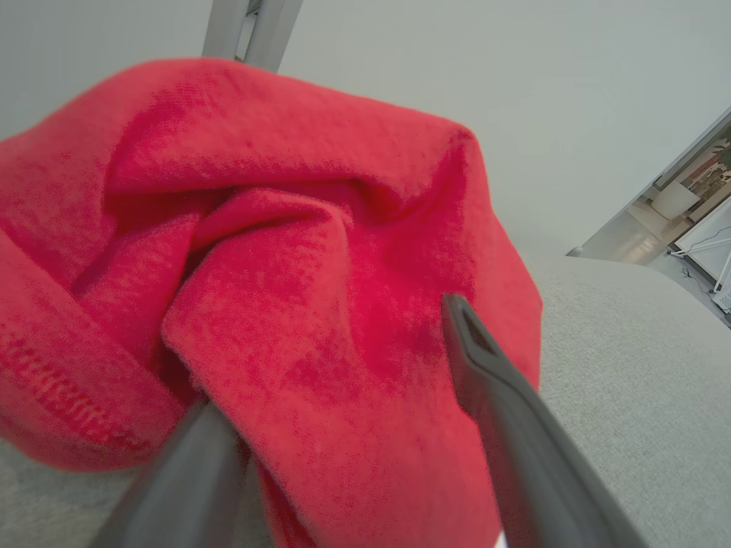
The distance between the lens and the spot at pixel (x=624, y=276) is 21.9 inches.
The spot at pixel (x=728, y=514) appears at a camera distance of 9.5 inches.
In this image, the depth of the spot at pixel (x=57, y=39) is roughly 12.8 inches.
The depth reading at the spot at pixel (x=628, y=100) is 26.3 inches.
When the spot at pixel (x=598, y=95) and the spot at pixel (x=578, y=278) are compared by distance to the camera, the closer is the spot at pixel (x=578, y=278).
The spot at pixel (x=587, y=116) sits 26.0 inches from the camera.
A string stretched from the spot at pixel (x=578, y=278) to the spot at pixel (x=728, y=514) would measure 10.4 inches.
